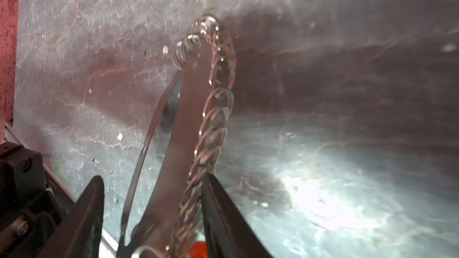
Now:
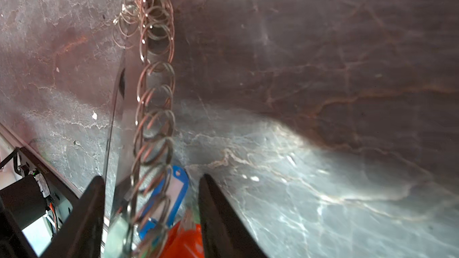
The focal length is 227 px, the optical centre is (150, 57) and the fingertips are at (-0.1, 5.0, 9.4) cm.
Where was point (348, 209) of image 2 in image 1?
[340, 235]
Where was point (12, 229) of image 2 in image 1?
[54, 206]
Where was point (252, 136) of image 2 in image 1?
[265, 167]
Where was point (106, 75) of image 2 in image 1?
[139, 101]
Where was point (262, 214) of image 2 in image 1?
[269, 238]
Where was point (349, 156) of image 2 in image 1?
[341, 190]
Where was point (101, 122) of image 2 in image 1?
[126, 143]
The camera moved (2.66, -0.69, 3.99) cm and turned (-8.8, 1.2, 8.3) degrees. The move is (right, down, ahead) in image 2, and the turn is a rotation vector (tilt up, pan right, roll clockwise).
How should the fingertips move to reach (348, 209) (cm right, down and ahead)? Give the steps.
Match in image 1: (340, 235)
Lens distortion: small
Corrected for the turn = (340, 235) rotated by (8.8, -1.2, -8.3) degrees = (334, 157)
Shift in y = 157 - 209 = -52 px
Pixels from centre = 157 - 57 = 100 px
Depth = (focal length * move down - pixels from centre * move ahead) / shift = (227 * (-0.69) - 100 * 3.99) / (-52) = (-156.63 - 399) / (-52) = -555.63 / (-52) = 10.7 cm
Right of the camera ≈ 9.4 cm
Down from the camera ≈ 6.7 cm
Offset = (right, down, depth) - fingertips = (9.4, 6.7, 10.7) - (-0.1, 5.0, 9.4) = (9.5, 1.7, 1.3) cm
Is that point where the fingertips would close? no
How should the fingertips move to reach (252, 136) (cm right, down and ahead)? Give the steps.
Match in image 1: (265, 167)
Lens distortion: small, but non-square pixels can throw off triangulation
Depth ≈ 12.6 cm
Right of the camera ≈ 5.7 cm
Down from the camera ≈ 4.1 cm
Offset = (right, down, depth) - fingertips = (5.7, 4.1, 12.6) - (-0.1, 5.0, 9.4) = (5.8, -0.9, 3.2) cm
Is that point where the fingertips would close? no
